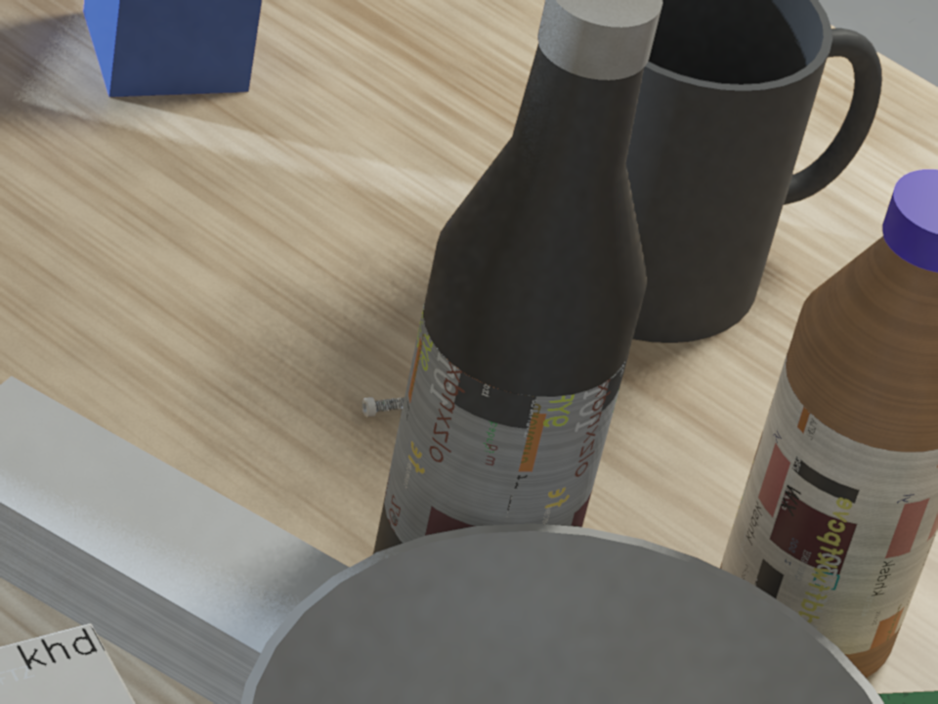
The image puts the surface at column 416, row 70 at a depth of 114.9 cm.
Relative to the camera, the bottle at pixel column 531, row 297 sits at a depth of 83.2 cm.
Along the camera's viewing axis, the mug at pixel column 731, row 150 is 100.1 cm out.
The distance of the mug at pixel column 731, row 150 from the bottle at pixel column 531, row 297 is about 19.0 cm.
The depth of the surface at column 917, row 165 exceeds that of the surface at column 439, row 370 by 29.6 cm.
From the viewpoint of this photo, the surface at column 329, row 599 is 85.3 cm away.
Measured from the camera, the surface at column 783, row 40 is 104.8 cm away.
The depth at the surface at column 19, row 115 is 109.0 cm.
